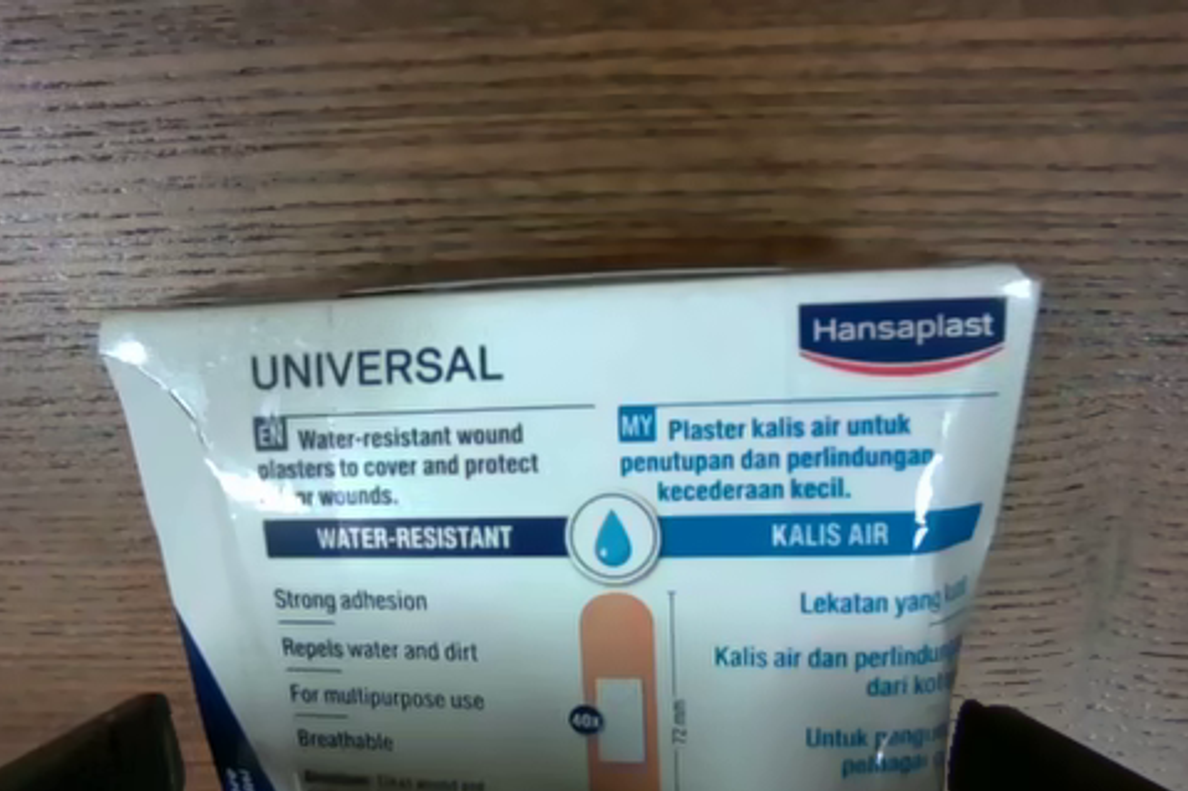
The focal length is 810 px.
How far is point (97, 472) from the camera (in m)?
0.12
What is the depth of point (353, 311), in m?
0.07
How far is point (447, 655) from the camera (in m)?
0.07
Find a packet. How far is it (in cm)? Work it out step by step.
Pixel: (574, 517)
Edge pixels: (174, 599), (974, 578)
Span in pixels = sqrt((974 - 174)**2 + (599 - 578)**2) = 800 px
Physical span ~ 7.3 cm
Distance from the camera = focal length * physical span / span in pixels = 810 * 7.3 / 800 = 7.4 cm
